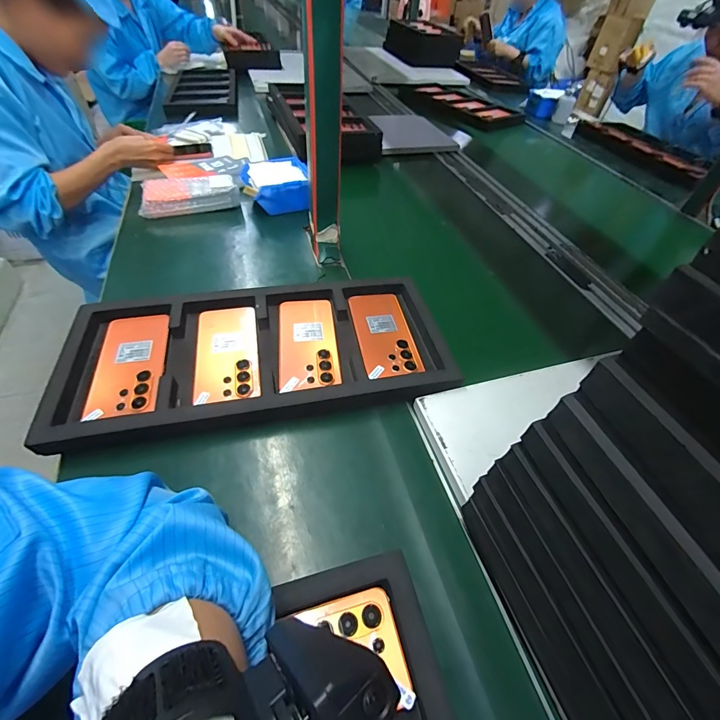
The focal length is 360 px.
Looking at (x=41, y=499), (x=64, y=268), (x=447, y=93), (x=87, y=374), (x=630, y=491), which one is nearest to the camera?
(x=630, y=491)

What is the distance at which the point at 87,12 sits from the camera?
27.55 inches

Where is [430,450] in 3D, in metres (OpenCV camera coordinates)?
(0.083, 0.107, 0.432)

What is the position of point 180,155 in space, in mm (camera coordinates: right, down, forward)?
(-440, -501, 892)

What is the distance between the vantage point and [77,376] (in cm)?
43.5

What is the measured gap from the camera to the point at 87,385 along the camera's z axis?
430 millimetres

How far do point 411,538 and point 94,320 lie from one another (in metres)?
0.49

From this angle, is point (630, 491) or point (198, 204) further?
point (198, 204)

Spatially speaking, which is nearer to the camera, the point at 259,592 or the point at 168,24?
the point at 259,592

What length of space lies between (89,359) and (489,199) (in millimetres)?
902

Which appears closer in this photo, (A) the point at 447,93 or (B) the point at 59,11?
(B) the point at 59,11

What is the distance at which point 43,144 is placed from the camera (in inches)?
28.65

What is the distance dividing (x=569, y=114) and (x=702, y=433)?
1.66 m

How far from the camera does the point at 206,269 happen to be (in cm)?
63.8

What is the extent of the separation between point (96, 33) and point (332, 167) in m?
0.60

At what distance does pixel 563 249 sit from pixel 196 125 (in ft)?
3.50

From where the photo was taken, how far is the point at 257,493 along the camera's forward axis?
379 mm

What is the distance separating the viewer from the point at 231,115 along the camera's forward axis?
113.8 centimetres

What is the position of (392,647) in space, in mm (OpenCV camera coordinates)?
(26, 228, 288)

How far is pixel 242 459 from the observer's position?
400 millimetres

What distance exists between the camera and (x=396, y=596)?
0.31 metres

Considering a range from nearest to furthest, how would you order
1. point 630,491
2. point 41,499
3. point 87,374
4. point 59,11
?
point 630,491
point 41,499
point 87,374
point 59,11

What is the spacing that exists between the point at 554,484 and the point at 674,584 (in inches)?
2.99
